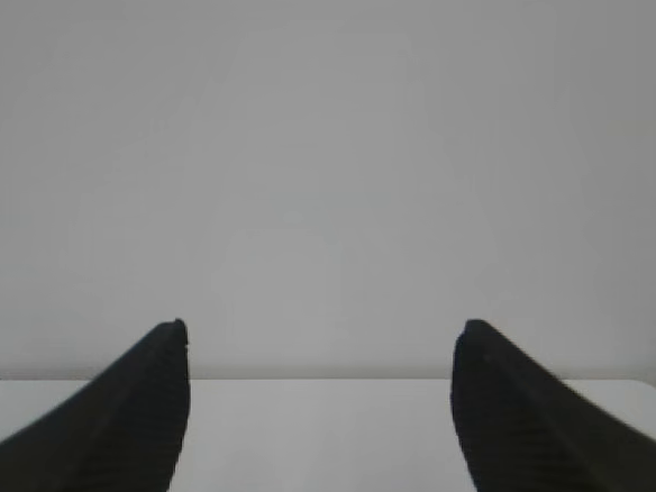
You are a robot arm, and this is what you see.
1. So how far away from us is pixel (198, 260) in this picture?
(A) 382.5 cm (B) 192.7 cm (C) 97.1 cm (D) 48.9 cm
(D)
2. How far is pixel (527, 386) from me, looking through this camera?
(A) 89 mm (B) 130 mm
(A)
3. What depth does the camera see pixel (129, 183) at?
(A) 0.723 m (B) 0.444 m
(B)
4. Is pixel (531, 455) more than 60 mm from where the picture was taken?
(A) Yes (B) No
(A)
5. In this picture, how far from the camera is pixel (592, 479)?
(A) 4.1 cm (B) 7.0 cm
(B)
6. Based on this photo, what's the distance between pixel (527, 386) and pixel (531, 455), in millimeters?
10 mm
